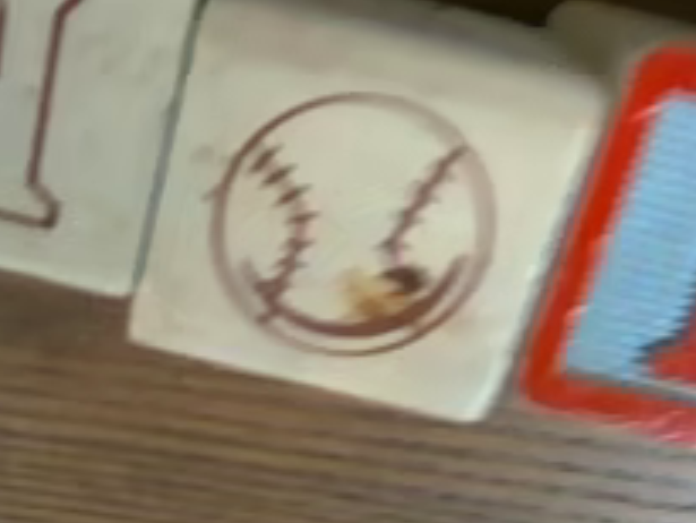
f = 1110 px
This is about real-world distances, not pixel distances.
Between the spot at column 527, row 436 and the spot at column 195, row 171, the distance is 5.9cm.
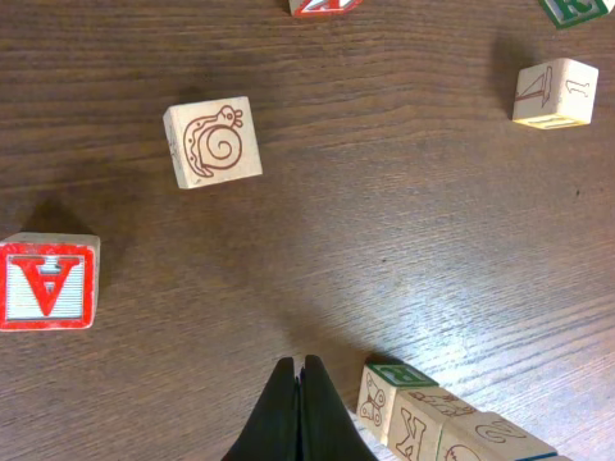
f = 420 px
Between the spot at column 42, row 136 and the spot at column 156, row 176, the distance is 4.5cm.
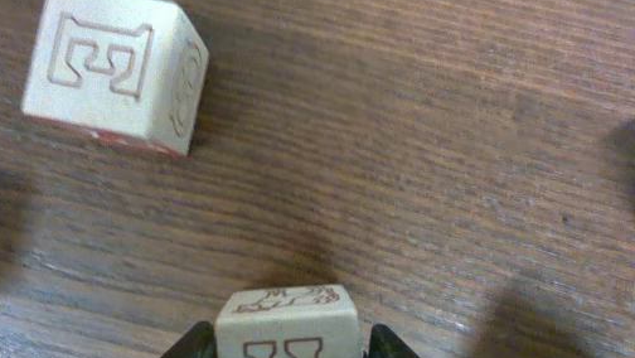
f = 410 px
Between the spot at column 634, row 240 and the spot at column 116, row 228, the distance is 15.0cm.
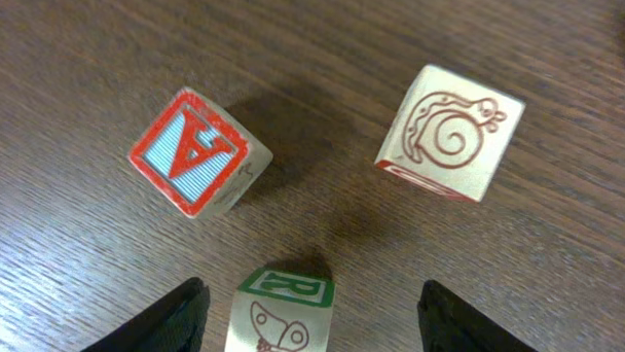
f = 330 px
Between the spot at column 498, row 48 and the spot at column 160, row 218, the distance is 14.7cm.
